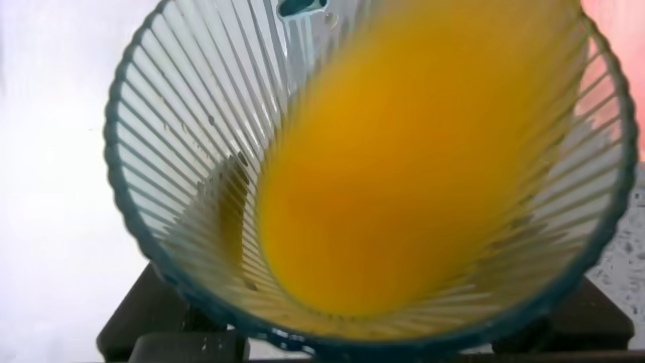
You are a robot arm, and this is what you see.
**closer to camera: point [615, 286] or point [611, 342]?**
Point [611, 342].

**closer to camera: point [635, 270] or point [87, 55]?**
Point [635, 270].

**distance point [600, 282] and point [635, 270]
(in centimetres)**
About 1.6 centimeters.

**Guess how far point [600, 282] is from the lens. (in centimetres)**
About 17.4 centimeters.

